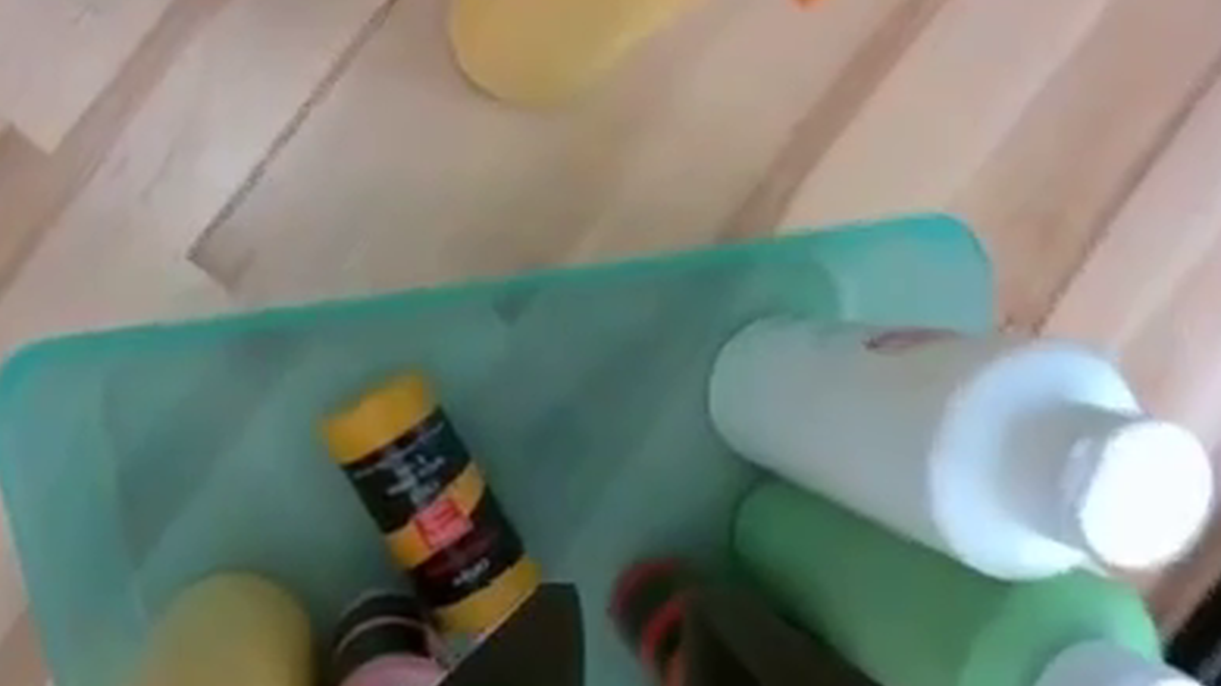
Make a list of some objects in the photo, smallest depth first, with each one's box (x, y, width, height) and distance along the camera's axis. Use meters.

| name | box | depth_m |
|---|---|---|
| white bottle | [708, 320, 507, 259] | 0.189 |
| yellow black small bottle | [322, 373, 216, 266] | 0.290 |

